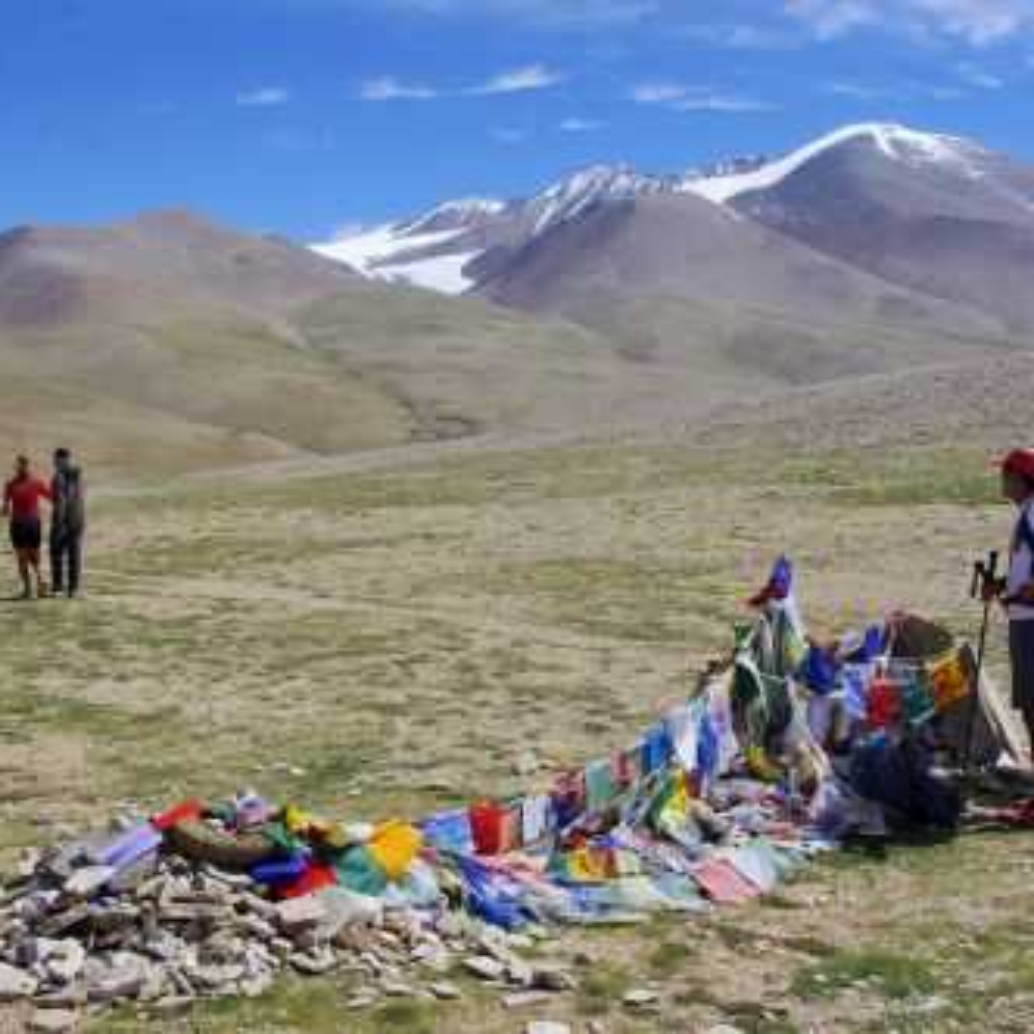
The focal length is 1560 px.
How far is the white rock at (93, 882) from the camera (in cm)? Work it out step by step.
Endpoints: (65, 891), (113, 867)
Actual span: about 29.6 cm
Apparent span = sqrt((113 - 65)^2 + (891 - 867)^2) = 54 px
Depth = focal length * actual span / apparent span = 1560 * 29.6 / 54 = 855.1 cm
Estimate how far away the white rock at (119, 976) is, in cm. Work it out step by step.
Endpoints: (86, 972), (151, 972)
Actual span: about 33.5 cm
Apparent span = 151 - 86 = 65 px
Depth = focal length * actual span / apparent span = 1560 * 33.5 / 65 = 804.0 cm
